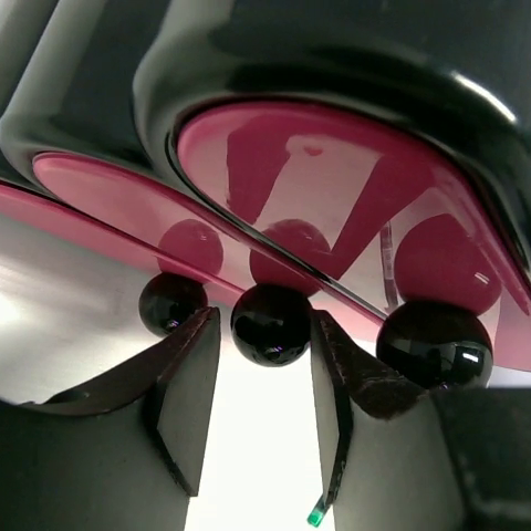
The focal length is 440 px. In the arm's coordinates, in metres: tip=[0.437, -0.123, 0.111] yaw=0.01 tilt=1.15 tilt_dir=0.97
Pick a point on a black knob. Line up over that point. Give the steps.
Black knob: pixel (271, 314)
Going straight down, the gripper lands at: (263, 318)
Offset right in the image ≈ 0.001 m
Offset up in the image ≈ 0.001 m
Image right, in the arm's axes = (cos(yaw), sin(yaw)) = (cos(0.01), sin(0.01)) = (1.000, 0.010)
Image up, in the arm's axes = (-sin(yaw), cos(yaw)) = (-0.010, 1.000)
Move = offset right * image right + offset up * image up = 0.001 * (1.000, 0.010) + 0.001 * (-0.010, 1.000) = (0.001, 0.001) m
Goal = tip + move = (0.437, -0.123) + (0.001, 0.001) = (0.438, -0.122) m
Length of the move = sqrt(0.001^2 + 0.001^2) = 0.001 m
Lined up before moving (within 0.02 m)? 0.001 < 0.02, so yes
